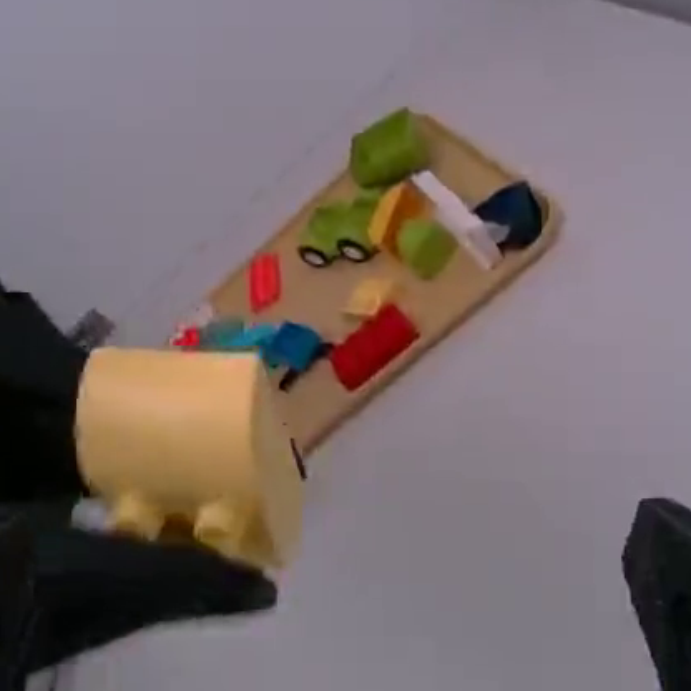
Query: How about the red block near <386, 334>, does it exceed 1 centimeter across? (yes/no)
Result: Yes
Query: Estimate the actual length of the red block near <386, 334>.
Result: About 7 centimeters
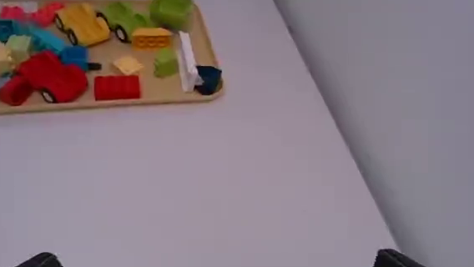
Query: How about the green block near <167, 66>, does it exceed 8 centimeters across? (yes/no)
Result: No
